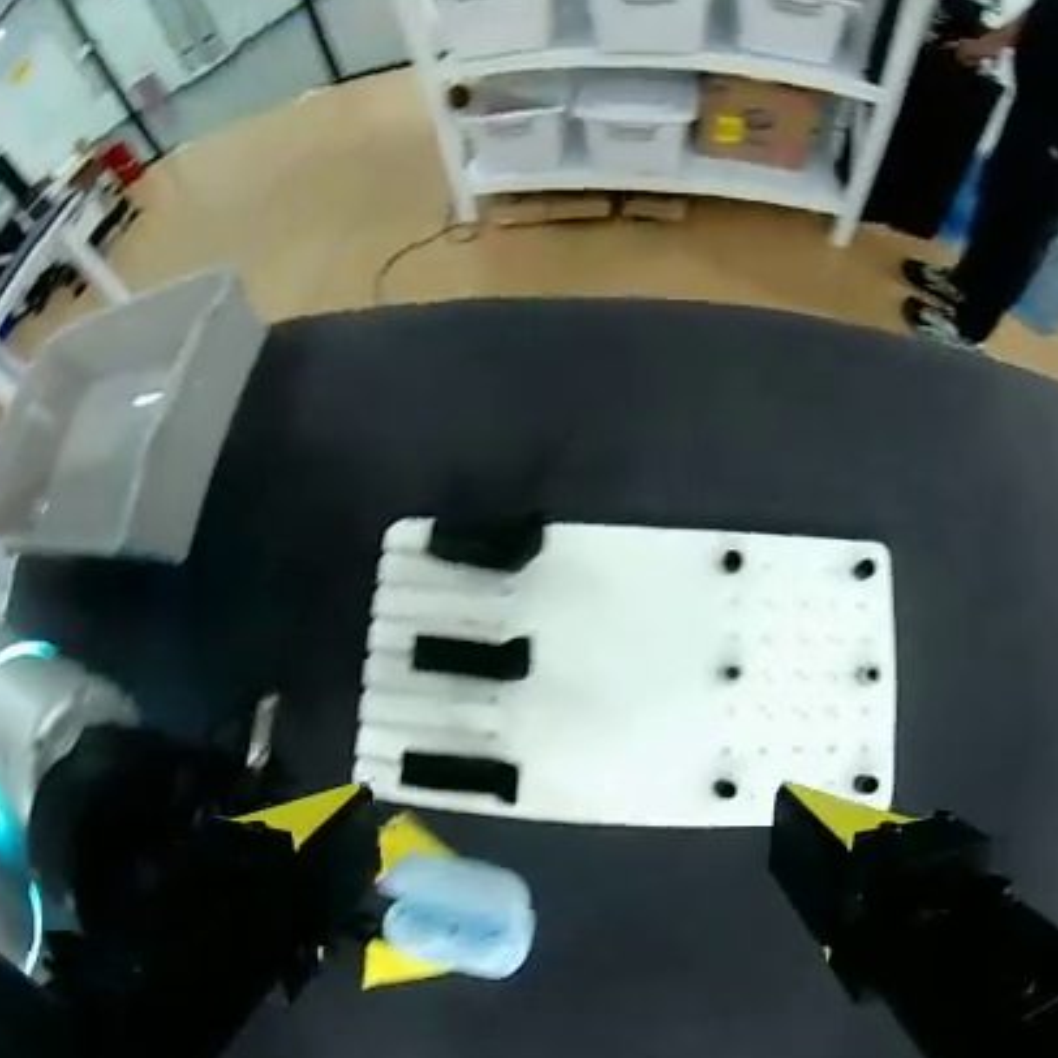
Find the depth of the case seen at (457,915). I need it in centimeters.
14.8
Would a 11 centimetres slot accommodate the white board seen at (655,676) widthwise?
no
How far are the white board seen at (655,676) and the case seen at (457,915) from each other in centimeters?
16.5
